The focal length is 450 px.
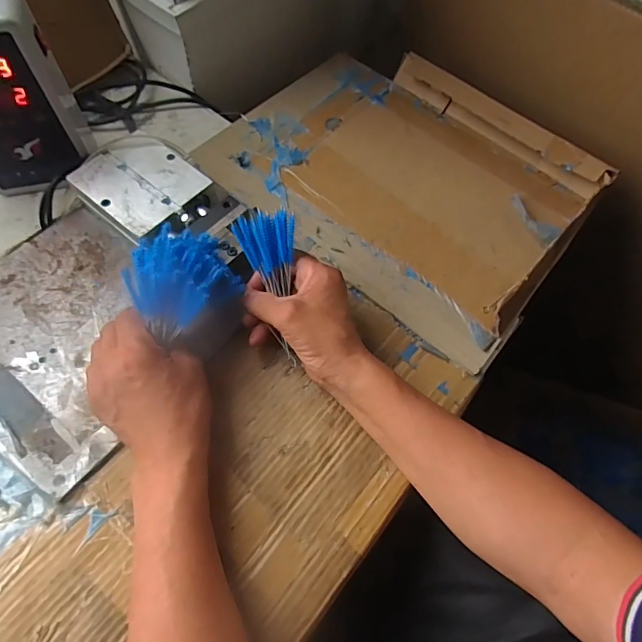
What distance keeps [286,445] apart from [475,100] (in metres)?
0.50

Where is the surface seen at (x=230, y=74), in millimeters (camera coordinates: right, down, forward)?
(-119, -324, 606)

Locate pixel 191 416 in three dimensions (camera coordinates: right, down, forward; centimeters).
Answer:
(-10.1, 7.5, 35.9)

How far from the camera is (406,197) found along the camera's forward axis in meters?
0.54

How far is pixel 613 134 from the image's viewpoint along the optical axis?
0.61m

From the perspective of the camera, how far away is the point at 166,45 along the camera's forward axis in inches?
22.42

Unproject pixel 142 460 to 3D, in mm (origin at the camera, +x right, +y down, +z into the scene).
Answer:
(-137, 107, 353)

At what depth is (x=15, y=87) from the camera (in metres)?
0.41

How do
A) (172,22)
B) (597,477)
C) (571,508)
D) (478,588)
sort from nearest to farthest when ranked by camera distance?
1. (571,508)
2. (478,588)
3. (172,22)
4. (597,477)

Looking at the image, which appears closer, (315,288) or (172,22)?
(315,288)

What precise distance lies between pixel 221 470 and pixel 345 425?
11.3 cm

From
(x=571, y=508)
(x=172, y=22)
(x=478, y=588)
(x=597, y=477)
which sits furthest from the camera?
(x=597, y=477)

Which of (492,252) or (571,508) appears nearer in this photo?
(571,508)

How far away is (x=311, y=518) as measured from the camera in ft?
1.24

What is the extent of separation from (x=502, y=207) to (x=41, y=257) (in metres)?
0.51

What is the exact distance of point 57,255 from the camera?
0.47 m

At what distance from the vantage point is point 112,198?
17.88 inches

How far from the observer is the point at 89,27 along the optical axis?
21.78 inches

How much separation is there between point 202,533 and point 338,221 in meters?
0.34

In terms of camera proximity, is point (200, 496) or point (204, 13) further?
point (204, 13)

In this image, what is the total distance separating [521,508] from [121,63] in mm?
671

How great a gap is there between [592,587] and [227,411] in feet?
1.01

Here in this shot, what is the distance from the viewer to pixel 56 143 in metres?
0.47
